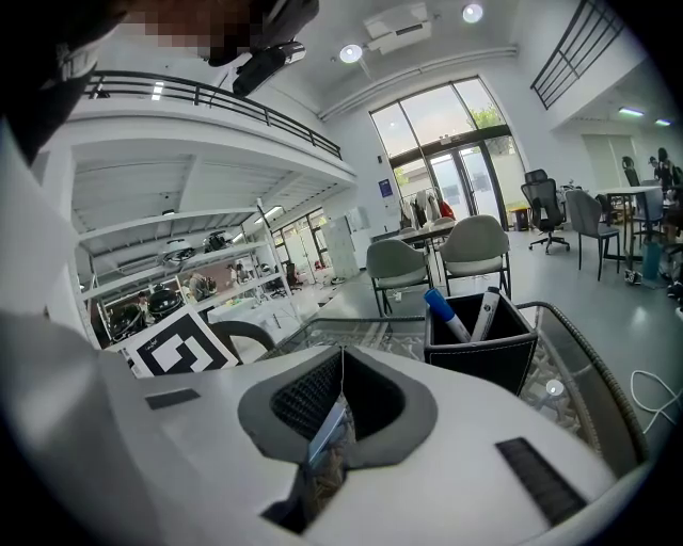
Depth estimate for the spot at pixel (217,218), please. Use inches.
It's 60.0 in away.

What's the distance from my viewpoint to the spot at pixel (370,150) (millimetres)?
It's roughly 4129 mm from the lens.

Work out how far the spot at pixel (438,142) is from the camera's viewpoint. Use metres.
3.386 m.

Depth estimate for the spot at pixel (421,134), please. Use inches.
I'd say 138.9 in.

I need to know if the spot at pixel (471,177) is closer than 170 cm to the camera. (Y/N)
N.

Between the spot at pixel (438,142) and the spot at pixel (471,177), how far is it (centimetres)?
They're about 130.4 cm apart.

